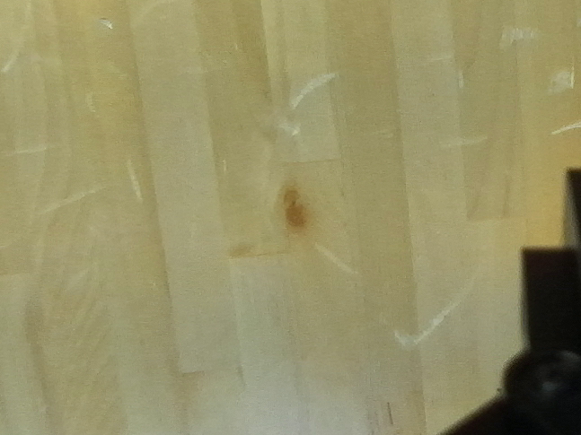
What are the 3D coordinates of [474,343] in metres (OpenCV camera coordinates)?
(0.090, 0.062, 0.456)

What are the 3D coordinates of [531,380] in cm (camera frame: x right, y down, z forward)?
(2.9, 2.0, 11.3)

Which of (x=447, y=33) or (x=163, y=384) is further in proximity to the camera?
(x=163, y=384)

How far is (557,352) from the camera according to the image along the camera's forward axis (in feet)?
0.387

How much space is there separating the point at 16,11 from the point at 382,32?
155 mm

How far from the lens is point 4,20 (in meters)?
0.436

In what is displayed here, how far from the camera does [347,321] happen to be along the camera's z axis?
1.503ft

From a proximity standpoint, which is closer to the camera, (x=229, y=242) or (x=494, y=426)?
(x=494, y=426)

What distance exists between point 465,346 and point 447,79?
132mm

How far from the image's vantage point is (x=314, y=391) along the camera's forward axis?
468 millimetres

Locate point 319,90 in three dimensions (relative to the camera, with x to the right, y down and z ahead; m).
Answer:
(0.014, -0.058, 0.432)

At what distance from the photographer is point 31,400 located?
47.9 centimetres

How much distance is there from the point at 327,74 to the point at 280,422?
17.1 centimetres

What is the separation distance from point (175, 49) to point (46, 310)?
0.443 feet

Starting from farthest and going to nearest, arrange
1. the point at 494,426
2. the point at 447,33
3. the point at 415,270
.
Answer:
the point at 415,270, the point at 447,33, the point at 494,426

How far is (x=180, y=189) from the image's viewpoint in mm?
448

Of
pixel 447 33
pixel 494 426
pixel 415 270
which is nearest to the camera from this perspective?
pixel 494 426

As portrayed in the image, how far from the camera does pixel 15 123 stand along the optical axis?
446 mm

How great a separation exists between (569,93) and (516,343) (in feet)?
0.413

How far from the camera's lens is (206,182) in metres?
0.446

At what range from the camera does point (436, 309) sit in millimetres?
453

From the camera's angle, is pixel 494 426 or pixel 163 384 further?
pixel 163 384

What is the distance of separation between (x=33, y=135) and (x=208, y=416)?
0.153 metres
